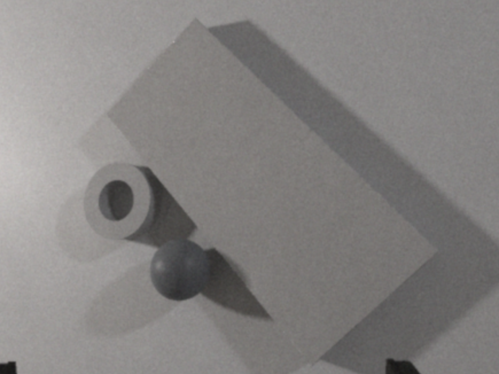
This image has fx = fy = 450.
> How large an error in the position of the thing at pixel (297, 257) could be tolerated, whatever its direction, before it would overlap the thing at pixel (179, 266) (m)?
0.008
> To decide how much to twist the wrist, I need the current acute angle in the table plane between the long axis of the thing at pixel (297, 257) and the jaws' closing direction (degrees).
48
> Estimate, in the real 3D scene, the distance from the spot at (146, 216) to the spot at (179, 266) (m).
0.056
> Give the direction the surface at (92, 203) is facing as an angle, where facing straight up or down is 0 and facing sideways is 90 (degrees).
1
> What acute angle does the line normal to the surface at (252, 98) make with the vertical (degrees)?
0
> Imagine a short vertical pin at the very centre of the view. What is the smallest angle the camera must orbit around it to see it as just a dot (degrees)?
18
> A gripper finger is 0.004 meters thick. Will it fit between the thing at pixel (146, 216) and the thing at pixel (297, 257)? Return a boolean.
true
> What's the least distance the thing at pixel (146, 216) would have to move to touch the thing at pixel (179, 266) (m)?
0.025
